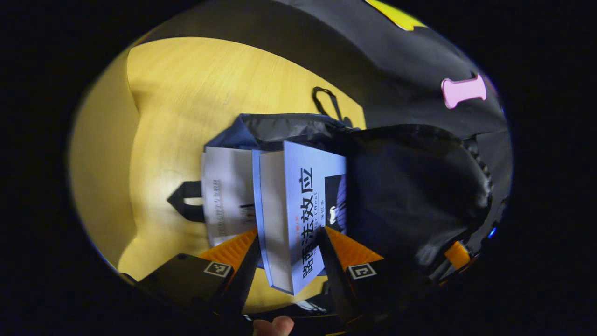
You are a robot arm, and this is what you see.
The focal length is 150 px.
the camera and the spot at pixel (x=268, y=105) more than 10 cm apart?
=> yes
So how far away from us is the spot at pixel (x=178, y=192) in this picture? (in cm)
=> 15.9 cm
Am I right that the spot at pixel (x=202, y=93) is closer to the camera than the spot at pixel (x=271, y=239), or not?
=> no
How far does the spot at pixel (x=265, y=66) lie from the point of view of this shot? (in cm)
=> 26.5 cm
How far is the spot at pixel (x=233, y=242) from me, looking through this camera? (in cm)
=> 9.7 cm
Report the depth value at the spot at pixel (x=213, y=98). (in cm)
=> 19.5 cm
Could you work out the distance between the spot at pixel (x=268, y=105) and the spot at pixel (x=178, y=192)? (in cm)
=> 24.0 cm
